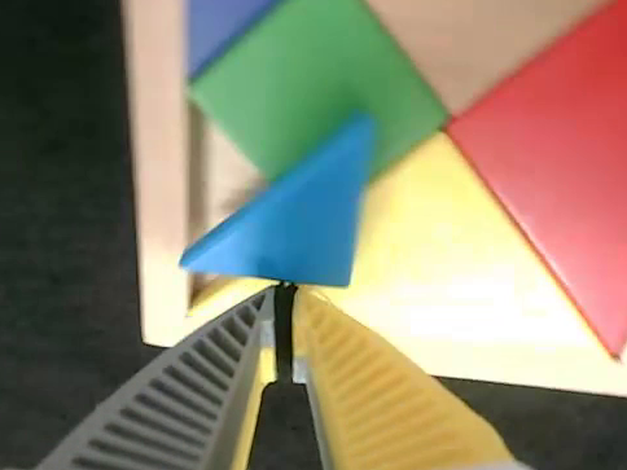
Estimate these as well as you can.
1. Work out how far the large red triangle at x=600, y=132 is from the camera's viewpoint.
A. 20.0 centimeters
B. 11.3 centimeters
B
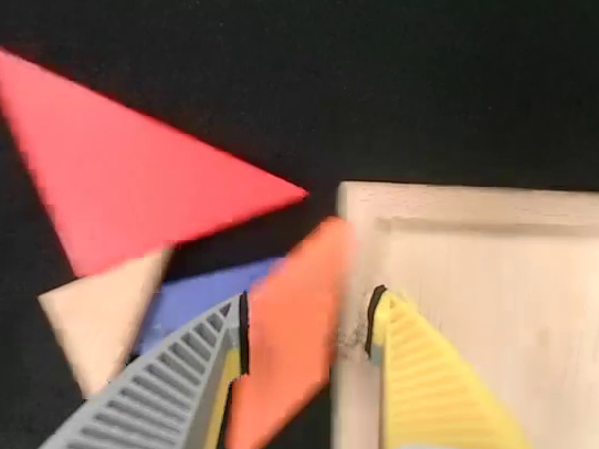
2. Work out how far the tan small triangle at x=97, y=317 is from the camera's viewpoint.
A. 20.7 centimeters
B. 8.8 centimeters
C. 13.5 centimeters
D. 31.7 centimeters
C
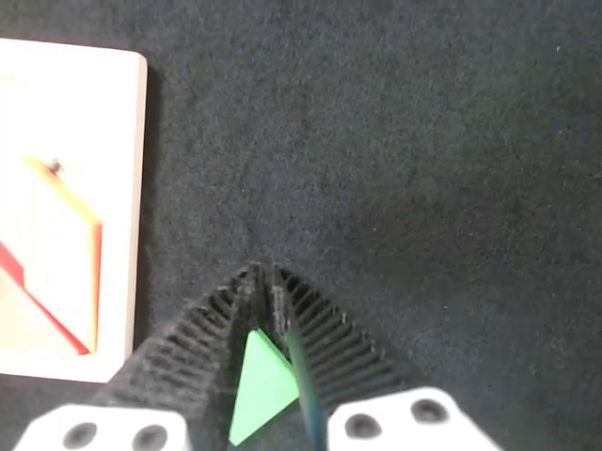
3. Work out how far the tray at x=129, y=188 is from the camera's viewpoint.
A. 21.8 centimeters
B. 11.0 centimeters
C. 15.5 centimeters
C
